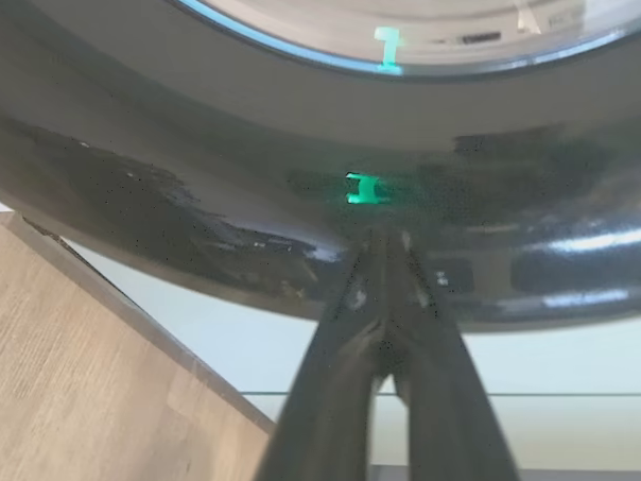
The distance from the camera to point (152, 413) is 79 cm.
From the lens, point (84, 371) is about 67 cm away.
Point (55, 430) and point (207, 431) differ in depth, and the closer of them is point (55, 430).
